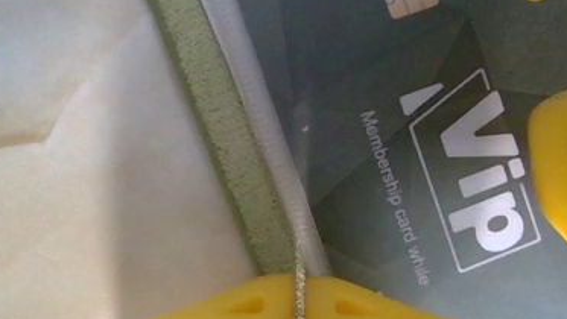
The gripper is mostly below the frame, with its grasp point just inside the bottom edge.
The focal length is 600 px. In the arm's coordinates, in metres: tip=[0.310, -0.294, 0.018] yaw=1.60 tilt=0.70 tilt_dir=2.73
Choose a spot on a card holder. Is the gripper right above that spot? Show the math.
Card holder: at (171, 8)
Going straight down, the gripper lands at: (292, 300)
Offset right in the picture ≈ -0.022 m
Offset up in the picture ≈ 0.047 m
Picture right, in the arm's axes = (cos(yaw), sin(yaw)) = (cos(1.60), sin(1.60)) = (-0.029, 1.000)
Picture up, in the arm's axes = (-sin(yaw), cos(yaw)) = (-1.000, -0.029)
Move = offset right * picture right + offset up * picture up = -0.022 * (-0.029, 1.000) + 0.047 * (-1.000, -0.029) = (-0.046, -0.023) m
Goal = tip + move = (0.310, -0.294) + (-0.046, -0.023) = (0.264, -0.317) m
Length of the move = sqrt((-0.046)^2 + (-0.023)^2) = 0.051 m
Lined up (within 0.02 m)? 0.051 >= 0.02, so no
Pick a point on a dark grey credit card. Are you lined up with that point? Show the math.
Dark grey credit card: at (427, 84)
Going straight down, the gripper lands at: (292, 300)
Offset right in the picture ≈ 0.019 m
Offset up in the picture ≈ 0.035 m
Picture right, in the arm's axes = (cos(yaw), sin(yaw)) = (cos(1.60), sin(1.60)) = (-0.029, 1.000)
Picture up, in the arm's axes = (-sin(yaw), cos(yaw)) = (-1.000, -0.029)
Move = offset right * picture right + offset up * picture up = 0.019 * (-0.029, 1.000) + 0.035 * (-1.000, -0.029) = (-0.036, 0.018) m
Goal = tip + move = (0.310, -0.294) + (-0.036, 0.018) = (0.274, -0.276) m
Length of the move = sqrt((-0.036)^2 + 0.018^2) = 0.040 m
Lined up (within 0.02 m)? 0.040 >= 0.02, so no
